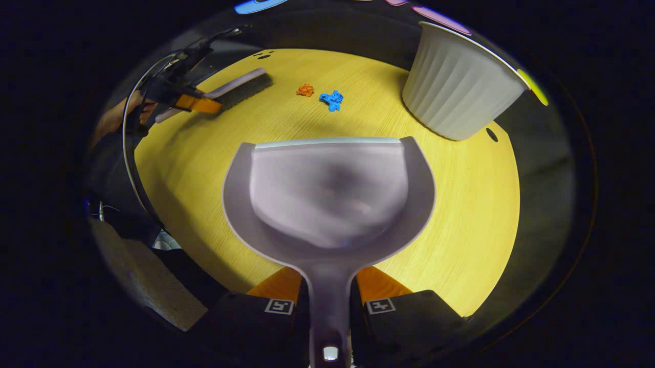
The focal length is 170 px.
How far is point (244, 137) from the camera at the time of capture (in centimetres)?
24.4

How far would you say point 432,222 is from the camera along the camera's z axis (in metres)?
0.190

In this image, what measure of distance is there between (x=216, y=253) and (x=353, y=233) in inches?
7.61

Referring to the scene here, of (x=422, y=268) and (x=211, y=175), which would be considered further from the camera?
(x=211, y=175)

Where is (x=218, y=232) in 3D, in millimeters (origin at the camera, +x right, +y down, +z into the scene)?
(-156, 72, 186)

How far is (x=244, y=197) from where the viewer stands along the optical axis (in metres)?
0.168

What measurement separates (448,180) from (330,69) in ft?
1.326

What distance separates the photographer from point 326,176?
0.607ft

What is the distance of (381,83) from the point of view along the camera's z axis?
0.304 m

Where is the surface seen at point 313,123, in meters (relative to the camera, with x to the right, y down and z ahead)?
(-0.025, -0.121, 0.252)

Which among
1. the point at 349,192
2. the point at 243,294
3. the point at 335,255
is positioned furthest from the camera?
the point at 349,192

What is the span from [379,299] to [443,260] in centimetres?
17.5

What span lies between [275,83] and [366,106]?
0.234 meters

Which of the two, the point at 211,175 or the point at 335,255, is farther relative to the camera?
the point at 211,175

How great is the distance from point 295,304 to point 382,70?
0.558m

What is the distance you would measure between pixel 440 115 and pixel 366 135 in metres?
0.143

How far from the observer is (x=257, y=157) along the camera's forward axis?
0.629 feet

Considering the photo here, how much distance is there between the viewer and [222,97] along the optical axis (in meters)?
0.240

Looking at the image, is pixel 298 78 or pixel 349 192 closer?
pixel 349 192

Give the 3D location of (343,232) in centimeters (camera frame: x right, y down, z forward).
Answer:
(1.6, 5.3, 16.6)

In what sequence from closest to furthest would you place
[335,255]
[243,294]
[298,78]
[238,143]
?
[243,294] < [335,255] < [238,143] < [298,78]

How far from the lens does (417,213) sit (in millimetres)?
140

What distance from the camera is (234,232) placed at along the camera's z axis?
0.390 feet
